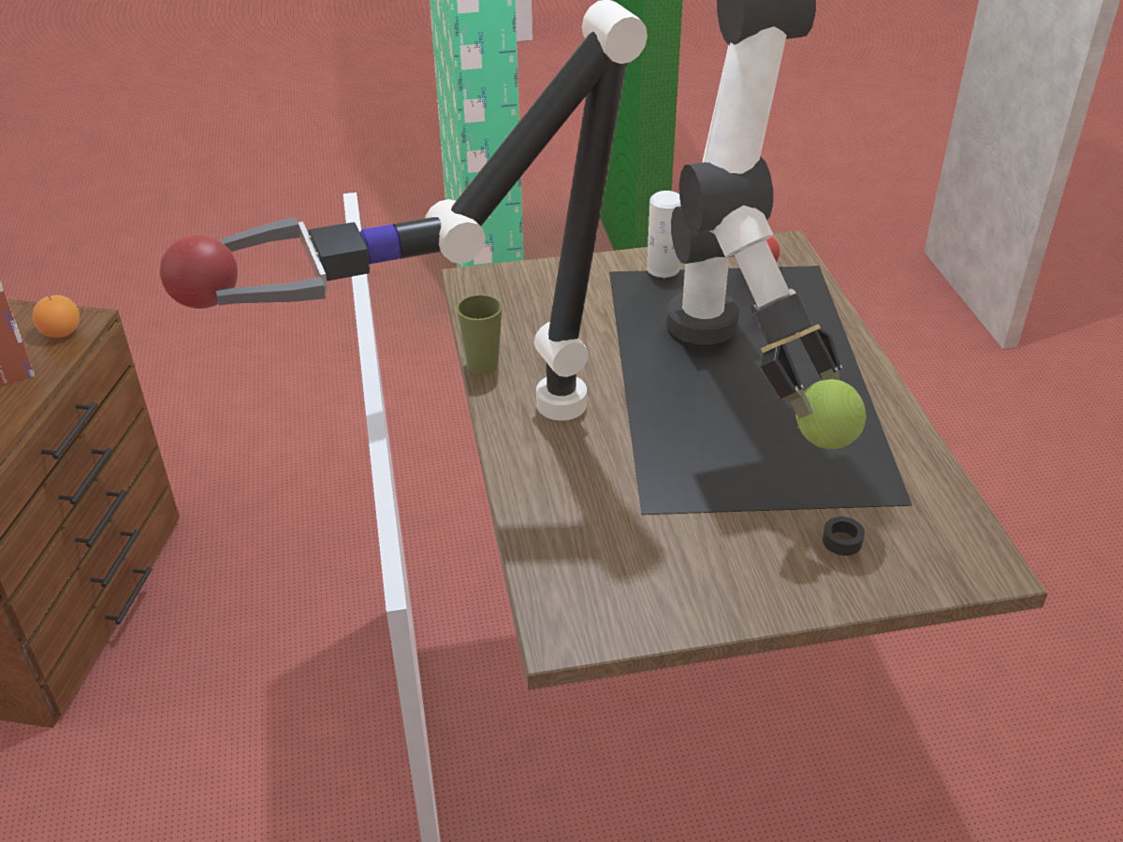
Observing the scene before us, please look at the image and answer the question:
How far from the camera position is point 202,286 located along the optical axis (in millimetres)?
1259

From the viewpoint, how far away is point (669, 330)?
1.791 m

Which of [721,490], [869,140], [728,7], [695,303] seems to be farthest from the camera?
[869,140]

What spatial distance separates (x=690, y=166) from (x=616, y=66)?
0.147 metres

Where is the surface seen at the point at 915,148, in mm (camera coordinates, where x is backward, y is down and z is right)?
(-3981, -919, 1194)

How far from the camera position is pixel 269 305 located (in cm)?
328.4

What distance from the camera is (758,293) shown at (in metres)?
1.419

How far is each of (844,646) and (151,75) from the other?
349.0 centimetres

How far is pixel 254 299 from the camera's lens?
1.273 metres

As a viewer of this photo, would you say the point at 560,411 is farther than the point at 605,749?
No

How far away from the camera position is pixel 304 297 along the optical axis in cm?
128.2

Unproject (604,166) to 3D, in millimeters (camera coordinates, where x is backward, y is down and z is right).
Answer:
(-1429, -307, 52)

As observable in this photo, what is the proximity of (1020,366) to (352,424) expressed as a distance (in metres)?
1.708

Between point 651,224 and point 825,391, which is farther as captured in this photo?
point 651,224

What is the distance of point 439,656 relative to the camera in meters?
2.332

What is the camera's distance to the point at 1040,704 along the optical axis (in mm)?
2234

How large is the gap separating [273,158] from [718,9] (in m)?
2.820
